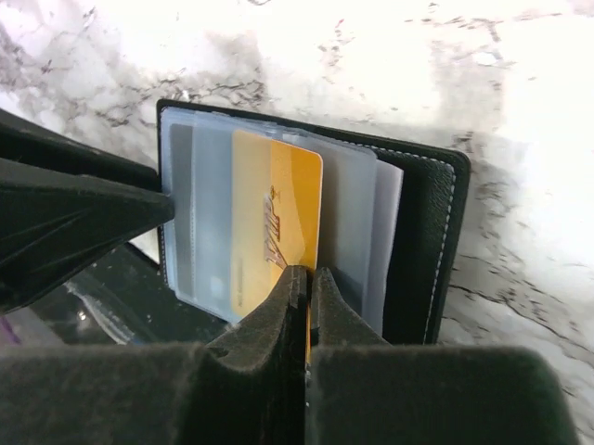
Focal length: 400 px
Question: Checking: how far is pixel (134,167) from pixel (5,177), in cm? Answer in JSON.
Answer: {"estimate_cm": 6.3}

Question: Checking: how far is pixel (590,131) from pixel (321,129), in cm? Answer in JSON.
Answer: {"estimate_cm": 8.3}

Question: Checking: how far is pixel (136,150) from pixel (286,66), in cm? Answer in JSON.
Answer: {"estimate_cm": 11.0}

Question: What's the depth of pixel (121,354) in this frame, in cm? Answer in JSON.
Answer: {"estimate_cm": 3.5}

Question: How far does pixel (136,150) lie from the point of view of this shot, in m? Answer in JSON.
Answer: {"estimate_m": 0.226}

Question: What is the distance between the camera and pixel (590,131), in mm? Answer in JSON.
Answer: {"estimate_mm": 105}

